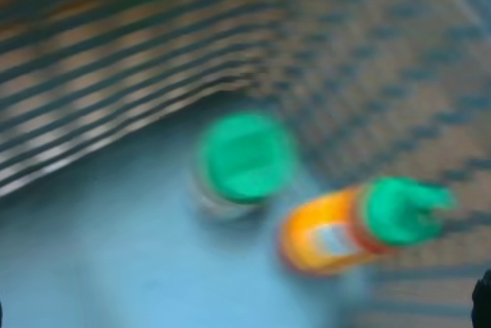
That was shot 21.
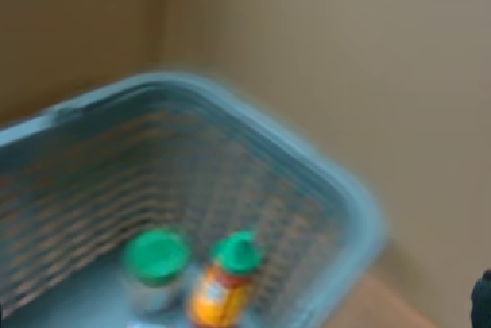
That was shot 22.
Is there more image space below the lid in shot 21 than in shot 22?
yes
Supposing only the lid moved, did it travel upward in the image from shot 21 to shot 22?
no
